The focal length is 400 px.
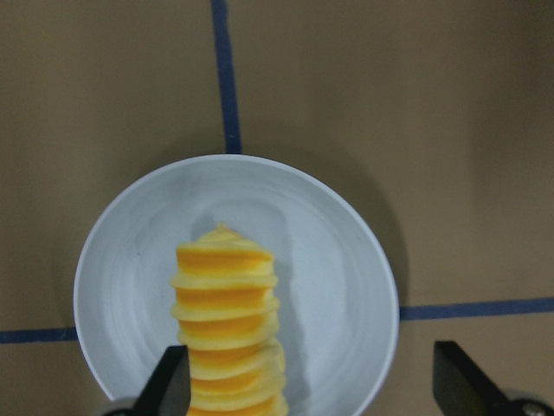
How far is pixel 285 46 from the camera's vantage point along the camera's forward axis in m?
0.239

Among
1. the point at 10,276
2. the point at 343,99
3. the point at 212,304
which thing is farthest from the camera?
the point at 10,276

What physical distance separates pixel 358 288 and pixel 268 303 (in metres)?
0.059

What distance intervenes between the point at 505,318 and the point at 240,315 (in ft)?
0.557

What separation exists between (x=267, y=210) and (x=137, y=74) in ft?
0.384

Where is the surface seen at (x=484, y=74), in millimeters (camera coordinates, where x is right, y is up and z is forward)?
(118, 77, 231)

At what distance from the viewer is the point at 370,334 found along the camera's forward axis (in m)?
0.249

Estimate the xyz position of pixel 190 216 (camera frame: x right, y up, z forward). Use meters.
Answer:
(-0.057, -0.005, 0.262)

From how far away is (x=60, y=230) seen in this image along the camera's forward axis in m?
0.276

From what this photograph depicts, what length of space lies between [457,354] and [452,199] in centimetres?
13.4

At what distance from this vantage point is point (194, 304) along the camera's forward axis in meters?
0.222

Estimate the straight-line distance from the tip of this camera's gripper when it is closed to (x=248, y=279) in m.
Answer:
0.076

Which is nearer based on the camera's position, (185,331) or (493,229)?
(185,331)

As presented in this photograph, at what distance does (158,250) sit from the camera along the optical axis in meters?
0.269

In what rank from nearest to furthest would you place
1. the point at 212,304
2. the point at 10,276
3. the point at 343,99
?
the point at 212,304, the point at 343,99, the point at 10,276

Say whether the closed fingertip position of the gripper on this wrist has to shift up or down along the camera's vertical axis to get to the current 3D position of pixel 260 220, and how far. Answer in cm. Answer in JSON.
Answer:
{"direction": "up", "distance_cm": 5.0}

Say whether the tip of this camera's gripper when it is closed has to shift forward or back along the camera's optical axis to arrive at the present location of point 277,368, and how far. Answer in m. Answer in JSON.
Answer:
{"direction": "forward", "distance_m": 0.082}

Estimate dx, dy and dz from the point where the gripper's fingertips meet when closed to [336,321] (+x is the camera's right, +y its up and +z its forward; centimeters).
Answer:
(2.6, -1.7, 10.5)

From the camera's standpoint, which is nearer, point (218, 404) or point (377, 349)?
point (218, 404)

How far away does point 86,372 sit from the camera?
295mm

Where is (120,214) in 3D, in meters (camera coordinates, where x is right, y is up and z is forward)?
(-0.096, -0.004, 0.244)

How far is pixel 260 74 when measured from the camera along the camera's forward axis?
0.243 m

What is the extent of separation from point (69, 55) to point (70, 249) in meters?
0.127

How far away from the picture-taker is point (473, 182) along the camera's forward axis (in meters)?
0.243

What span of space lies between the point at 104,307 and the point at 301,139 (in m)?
0.170

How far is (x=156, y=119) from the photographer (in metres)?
0.255

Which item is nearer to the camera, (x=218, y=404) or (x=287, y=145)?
(x=218, y=404)
